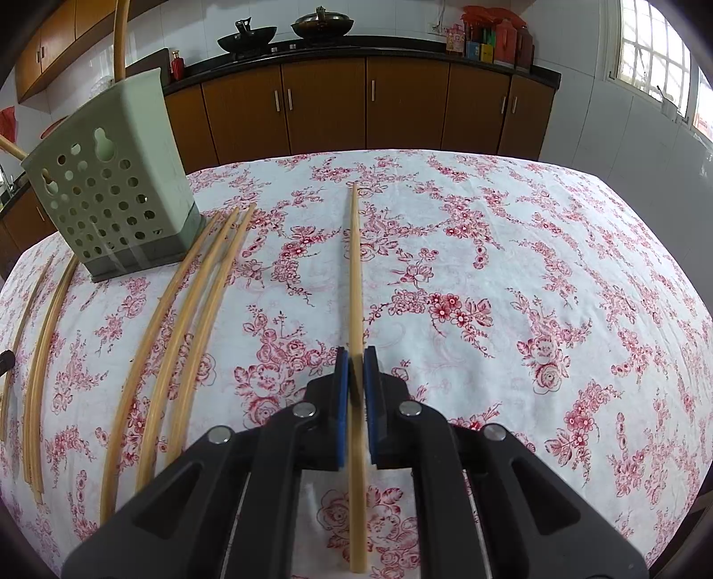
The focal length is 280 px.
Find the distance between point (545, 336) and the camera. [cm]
12.9 cm
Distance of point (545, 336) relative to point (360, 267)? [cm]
12.0 cm
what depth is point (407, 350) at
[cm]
12.9 cm
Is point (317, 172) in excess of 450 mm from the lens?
no
